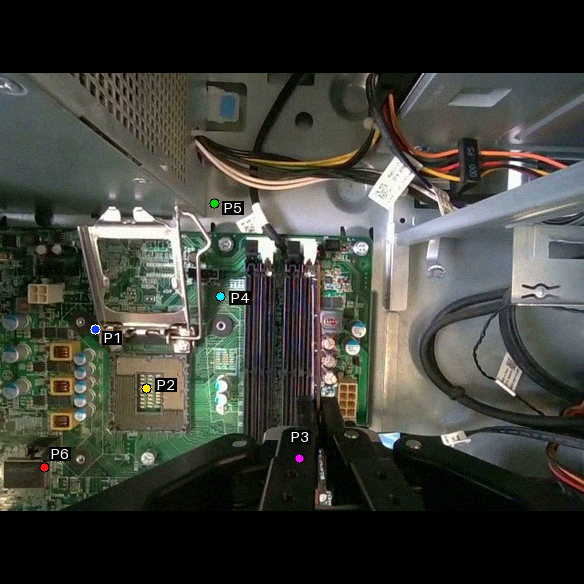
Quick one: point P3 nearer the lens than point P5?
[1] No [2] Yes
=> 2
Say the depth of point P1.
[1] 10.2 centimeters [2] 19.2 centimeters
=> 2
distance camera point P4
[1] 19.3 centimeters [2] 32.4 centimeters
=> 1
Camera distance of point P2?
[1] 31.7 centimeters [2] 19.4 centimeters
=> 2
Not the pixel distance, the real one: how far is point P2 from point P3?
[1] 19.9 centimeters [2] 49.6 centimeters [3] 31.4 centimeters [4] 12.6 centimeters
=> 4
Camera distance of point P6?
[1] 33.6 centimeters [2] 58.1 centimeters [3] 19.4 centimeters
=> 3
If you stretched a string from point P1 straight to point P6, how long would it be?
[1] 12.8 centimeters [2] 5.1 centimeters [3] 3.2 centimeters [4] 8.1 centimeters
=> 4
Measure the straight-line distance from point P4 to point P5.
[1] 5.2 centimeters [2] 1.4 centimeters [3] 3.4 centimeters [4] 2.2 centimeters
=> 1
